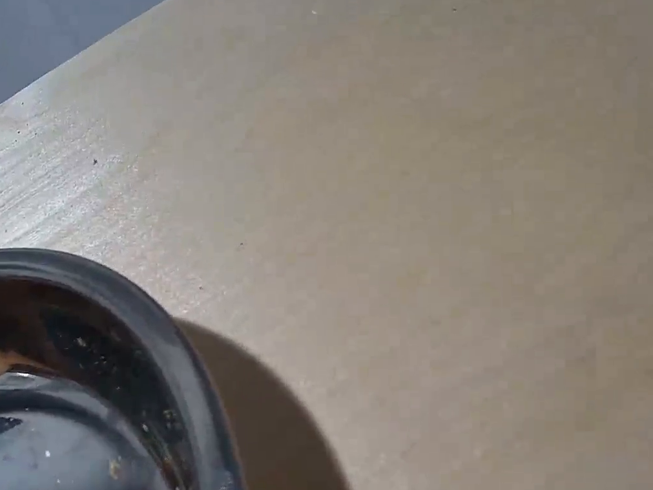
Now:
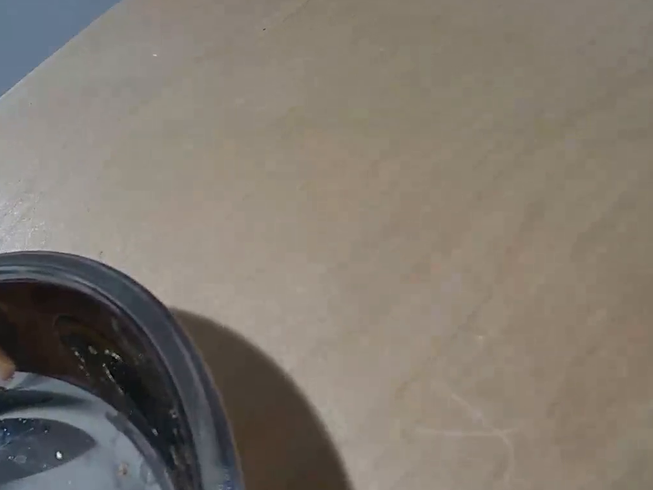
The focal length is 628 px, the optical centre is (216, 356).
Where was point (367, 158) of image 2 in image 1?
[585, 200]
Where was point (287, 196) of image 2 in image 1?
[480, 224]
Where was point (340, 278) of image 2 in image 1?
[547, 348]
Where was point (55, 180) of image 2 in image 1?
[184, 139]
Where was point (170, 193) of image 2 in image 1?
[328, 186]
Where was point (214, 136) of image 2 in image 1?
[387, 126]
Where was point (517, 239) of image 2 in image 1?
out of view
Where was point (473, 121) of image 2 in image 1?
out of view
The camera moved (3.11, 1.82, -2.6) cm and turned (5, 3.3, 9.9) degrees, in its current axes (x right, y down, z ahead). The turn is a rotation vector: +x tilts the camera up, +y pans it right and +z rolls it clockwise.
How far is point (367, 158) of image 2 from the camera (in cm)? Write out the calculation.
Match in image 1: (585, 200)
Lens distortion: too large to triangulate
Estimated depth ≈ 18.2 cm
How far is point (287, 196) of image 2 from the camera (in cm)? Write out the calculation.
Match in image 1: (480, 224)
Lens distortion: too large to triangulate
Estimated depth ≈ 18.9 cm
